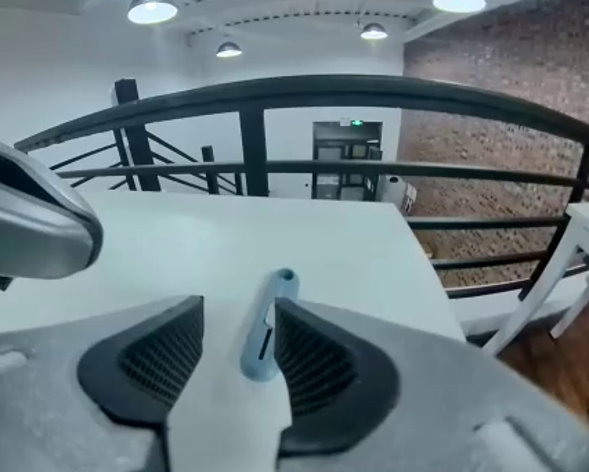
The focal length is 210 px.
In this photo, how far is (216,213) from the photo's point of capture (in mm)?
321

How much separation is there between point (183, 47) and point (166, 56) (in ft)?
2.662

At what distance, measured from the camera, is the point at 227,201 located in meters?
0.355

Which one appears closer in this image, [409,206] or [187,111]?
[187,111]

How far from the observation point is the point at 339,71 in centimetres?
438.0

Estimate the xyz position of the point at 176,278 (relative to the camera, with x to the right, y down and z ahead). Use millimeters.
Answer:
(-128, 52, 210)

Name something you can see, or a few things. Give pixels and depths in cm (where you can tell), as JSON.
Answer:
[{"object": "brick wall", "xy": [527, 72]}, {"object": "black railing", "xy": [347, 87], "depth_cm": 42.4}]

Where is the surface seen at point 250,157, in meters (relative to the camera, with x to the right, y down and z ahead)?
(-0.115, -0.218, 0.544)

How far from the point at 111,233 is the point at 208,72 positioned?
20.305 ft

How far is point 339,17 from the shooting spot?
3.488 metres

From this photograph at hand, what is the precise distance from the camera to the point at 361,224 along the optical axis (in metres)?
0.306

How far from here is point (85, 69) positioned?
1.445 metres

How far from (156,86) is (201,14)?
1.772 meters

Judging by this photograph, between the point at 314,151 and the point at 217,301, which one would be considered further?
the point at 314,151

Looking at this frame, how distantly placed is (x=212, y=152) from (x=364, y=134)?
170.86 inches

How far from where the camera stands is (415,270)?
0.779ft

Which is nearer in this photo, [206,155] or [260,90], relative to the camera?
[260,90]

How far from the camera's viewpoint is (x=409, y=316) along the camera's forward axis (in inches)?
7.49
